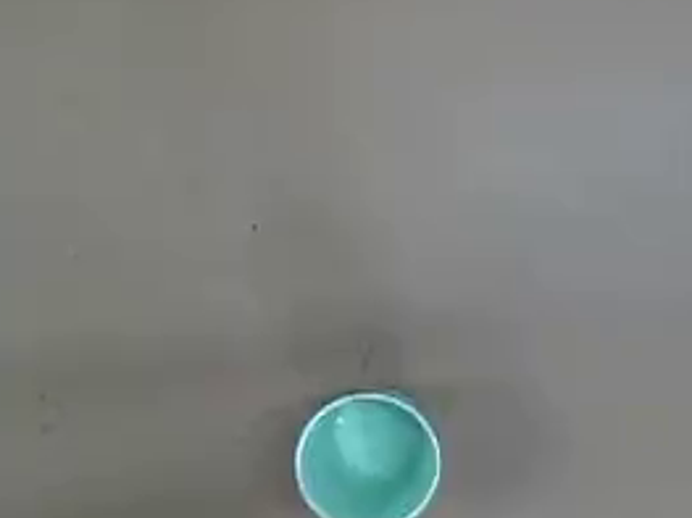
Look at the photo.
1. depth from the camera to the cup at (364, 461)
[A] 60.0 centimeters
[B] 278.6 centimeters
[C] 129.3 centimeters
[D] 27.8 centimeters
A
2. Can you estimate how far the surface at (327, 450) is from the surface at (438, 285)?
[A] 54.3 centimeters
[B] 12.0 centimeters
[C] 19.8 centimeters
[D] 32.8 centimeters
B
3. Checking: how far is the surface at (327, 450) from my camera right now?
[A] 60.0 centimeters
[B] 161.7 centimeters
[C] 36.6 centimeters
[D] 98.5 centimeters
A
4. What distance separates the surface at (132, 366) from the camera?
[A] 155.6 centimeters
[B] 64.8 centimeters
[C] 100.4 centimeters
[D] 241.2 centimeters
B
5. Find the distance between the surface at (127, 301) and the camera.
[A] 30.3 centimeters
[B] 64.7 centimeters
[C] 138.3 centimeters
B
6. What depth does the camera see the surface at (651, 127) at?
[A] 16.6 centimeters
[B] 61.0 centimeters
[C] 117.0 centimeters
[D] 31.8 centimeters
B
